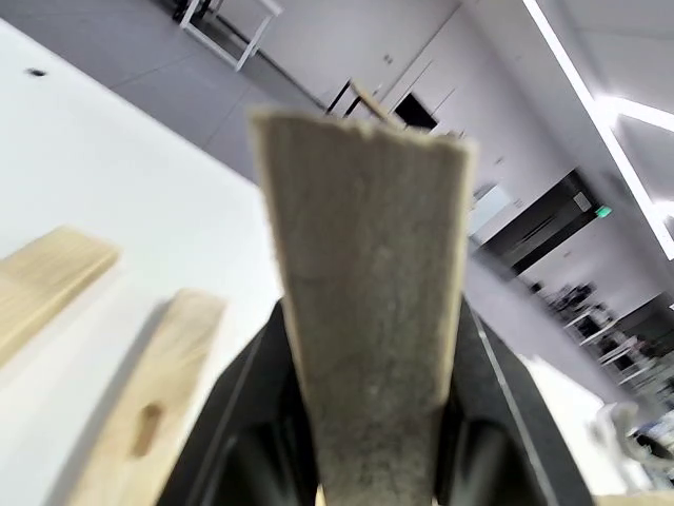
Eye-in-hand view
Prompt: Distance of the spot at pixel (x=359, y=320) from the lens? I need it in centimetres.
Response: 5.3 cm, roughly.

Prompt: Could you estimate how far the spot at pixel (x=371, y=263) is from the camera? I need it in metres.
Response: Somewhere near 0.050 m.

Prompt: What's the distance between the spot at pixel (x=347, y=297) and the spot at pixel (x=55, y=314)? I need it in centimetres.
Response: The distance is about 26.1 cm.

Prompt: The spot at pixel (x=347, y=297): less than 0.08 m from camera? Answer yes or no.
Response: yes

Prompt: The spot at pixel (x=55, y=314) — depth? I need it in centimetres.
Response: It's roughly 21.6 cm from the lens.

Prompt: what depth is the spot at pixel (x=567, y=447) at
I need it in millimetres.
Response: About 50 mm from the camera.

